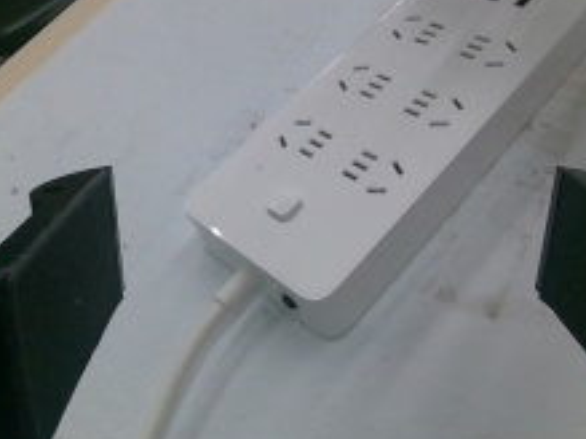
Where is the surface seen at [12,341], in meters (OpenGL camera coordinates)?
(-0.035, -0.015, -0.071)

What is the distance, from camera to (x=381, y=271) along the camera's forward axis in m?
0.228

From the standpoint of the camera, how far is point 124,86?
1.235ft

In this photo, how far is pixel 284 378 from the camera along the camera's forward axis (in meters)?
0.226

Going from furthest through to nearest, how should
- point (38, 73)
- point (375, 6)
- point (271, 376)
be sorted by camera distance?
point (38, 73) > point (375, 6) > point (271, 376)

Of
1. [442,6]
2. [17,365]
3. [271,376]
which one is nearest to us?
[17,365]

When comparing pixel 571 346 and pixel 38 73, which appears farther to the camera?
pixel 38 73

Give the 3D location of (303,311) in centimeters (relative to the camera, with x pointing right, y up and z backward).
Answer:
(0.4, -3.4, -22.0)

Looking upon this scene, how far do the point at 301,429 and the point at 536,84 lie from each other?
177mm

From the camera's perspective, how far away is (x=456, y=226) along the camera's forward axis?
9.72 inches

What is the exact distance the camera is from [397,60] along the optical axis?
0.275m

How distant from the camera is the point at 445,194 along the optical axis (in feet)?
0.783

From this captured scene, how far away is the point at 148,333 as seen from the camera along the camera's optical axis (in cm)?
25.5

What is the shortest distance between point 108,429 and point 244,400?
57 millimetres

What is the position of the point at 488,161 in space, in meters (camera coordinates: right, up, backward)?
(0.085, 0.025, -0.254)

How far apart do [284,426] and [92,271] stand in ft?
0.461

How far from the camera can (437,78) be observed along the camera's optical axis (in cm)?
26.1

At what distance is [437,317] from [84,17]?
0.397 meters

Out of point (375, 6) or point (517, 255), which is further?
point (375, 6)

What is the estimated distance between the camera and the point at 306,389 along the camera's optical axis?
0.221 m

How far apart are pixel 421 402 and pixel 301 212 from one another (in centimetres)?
8.3

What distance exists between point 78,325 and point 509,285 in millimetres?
179

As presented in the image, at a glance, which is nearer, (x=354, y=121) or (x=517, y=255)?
(x=517, y=255)
